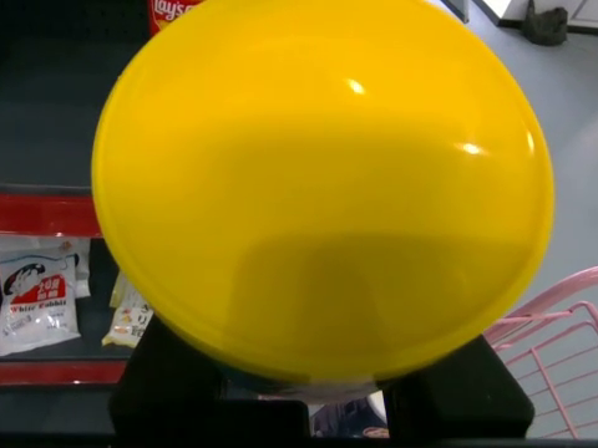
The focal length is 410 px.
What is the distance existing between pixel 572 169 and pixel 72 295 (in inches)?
91.04

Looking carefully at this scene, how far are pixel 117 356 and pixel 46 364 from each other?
0.11 m

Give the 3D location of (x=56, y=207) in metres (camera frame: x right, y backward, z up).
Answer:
(-0.212, -0.340, 0.014)

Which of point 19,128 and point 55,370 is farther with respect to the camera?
point 55,370

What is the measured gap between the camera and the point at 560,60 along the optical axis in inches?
113.73

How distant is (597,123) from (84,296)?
2791mm

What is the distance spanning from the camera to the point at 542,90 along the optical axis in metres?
2.62

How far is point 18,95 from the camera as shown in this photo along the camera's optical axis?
0.43m

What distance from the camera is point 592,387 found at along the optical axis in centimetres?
137.6

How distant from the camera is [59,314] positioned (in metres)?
0.65

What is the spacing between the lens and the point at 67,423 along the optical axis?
0.90 metres

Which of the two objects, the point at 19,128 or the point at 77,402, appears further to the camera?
the point at 77,402

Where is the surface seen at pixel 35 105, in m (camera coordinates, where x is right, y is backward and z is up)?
(-0.285, -0.419, 0.129)

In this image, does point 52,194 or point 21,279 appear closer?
point 52,194

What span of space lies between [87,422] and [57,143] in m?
0.80

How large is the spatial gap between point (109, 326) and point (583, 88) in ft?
10.07

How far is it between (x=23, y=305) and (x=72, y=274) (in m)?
0.09

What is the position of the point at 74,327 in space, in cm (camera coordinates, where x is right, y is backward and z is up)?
(-38.0, -65.8, -17.6)

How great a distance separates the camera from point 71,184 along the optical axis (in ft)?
1.15

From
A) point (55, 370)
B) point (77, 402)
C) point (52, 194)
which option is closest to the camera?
point (52, 194)

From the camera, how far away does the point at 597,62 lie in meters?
2.98

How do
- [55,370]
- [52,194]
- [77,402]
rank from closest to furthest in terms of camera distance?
[52,194], [55,370], [77,402]

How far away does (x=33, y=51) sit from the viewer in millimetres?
487
